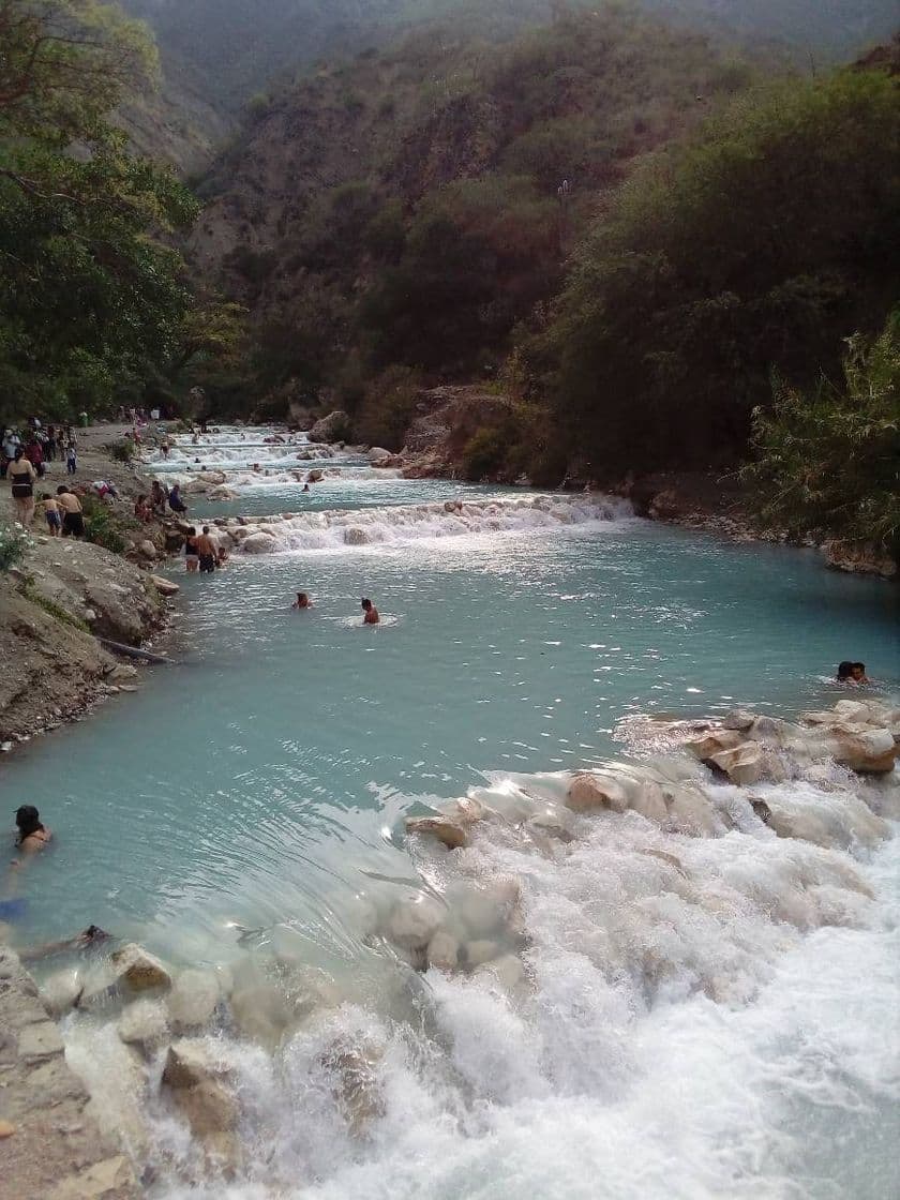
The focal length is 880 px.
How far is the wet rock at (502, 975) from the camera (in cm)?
501.2
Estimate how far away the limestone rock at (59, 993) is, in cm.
450.4
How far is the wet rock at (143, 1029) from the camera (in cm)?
437.1
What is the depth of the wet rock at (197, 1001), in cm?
453.1
